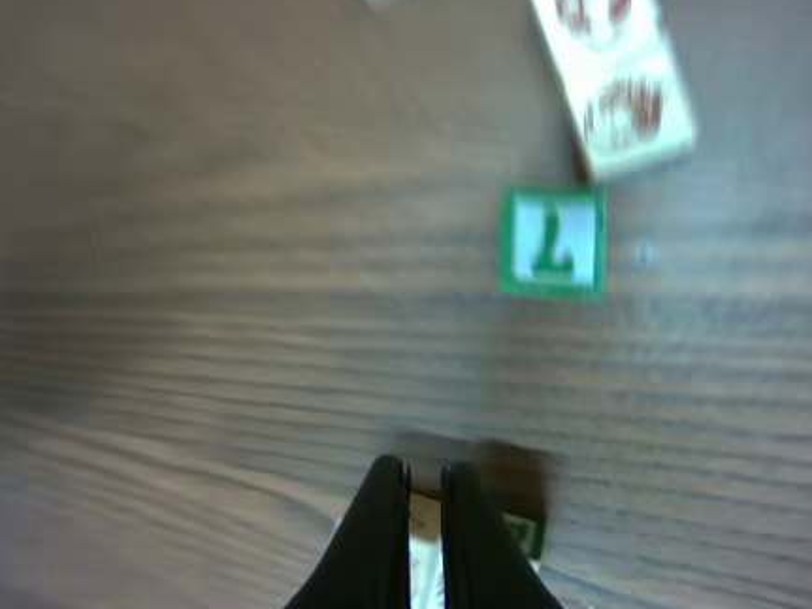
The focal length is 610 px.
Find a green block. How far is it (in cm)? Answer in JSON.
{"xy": [552, 225], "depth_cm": 17.1}
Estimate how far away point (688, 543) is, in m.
0.192
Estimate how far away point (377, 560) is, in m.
0.064
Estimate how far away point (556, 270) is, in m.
0.170
